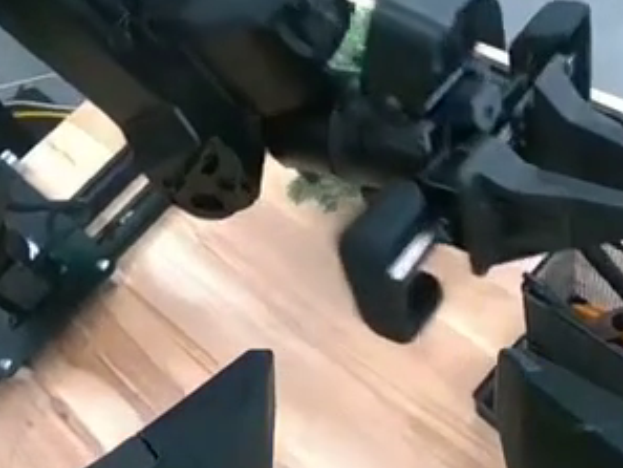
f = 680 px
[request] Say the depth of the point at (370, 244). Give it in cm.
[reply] Approx. 27.9cm
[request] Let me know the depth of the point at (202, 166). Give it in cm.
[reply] Approx. 37.9cm
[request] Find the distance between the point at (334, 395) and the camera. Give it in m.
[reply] Approx. 0.472m
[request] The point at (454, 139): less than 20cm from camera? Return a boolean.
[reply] False
